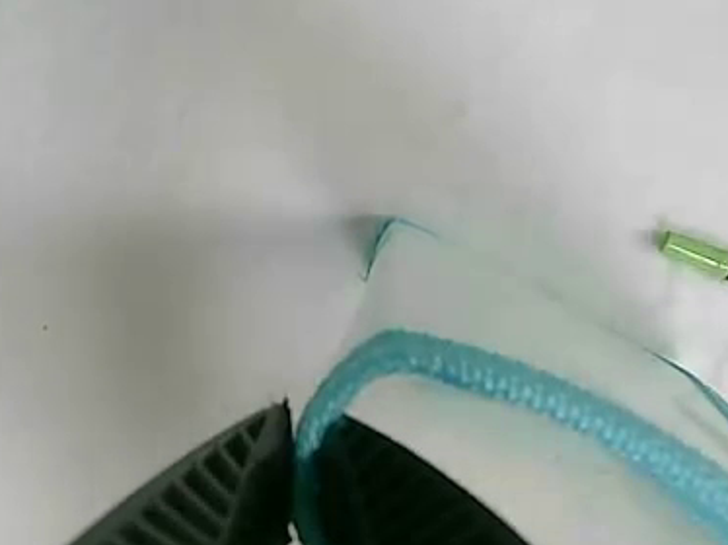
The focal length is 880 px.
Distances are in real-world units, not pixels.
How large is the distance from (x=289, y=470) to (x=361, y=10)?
0.744 feet

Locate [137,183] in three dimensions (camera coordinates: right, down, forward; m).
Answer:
(-0.079, -0.031, 0.305)

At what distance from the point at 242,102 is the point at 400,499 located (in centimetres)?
22.0

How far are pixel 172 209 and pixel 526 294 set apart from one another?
126mm

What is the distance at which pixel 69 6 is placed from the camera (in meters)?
0.31

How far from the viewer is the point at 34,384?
0.972ft

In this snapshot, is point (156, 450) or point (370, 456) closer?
point (370, 456)

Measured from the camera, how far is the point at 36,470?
0.29 m

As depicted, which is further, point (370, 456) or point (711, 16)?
point (711, 16)

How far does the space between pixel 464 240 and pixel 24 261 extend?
0.500 ft

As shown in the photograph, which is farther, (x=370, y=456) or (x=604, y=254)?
(x=604, y=254)

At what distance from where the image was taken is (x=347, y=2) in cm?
31.9

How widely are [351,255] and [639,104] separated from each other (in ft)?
0.39

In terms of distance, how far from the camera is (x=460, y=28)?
0.32 metres

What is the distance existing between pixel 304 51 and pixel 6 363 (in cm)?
15.0

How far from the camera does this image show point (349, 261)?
30.5 centimetres

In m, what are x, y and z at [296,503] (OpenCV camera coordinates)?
(-0.010, 0.034, 0.129)

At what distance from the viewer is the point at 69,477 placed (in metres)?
0.29

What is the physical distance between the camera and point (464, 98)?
0.32 m

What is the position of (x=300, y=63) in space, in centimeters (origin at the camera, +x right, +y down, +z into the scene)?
(-2.3, -7.5, 31.4)

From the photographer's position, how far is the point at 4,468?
0.29 m
